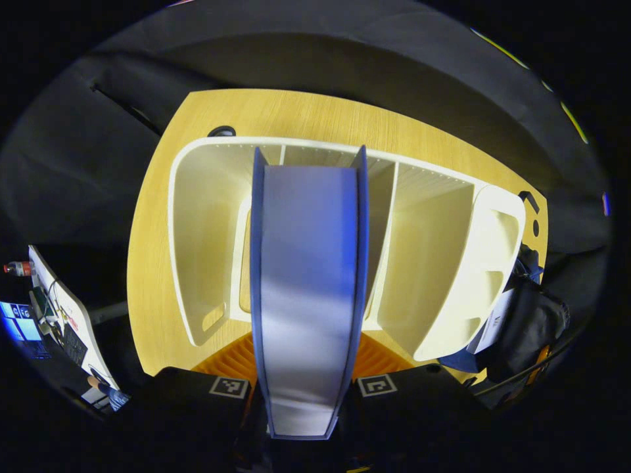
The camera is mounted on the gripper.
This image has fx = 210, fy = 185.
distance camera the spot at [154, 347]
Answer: approx. 0.266m
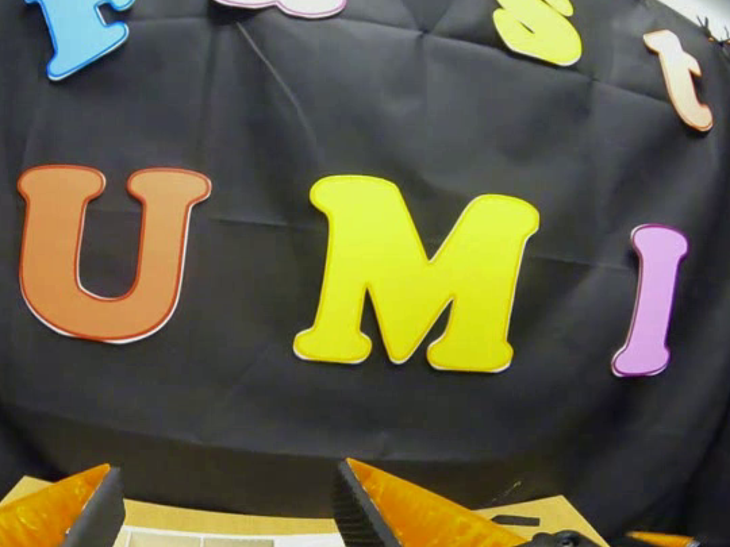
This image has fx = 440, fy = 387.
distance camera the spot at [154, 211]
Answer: approx. 0.525m
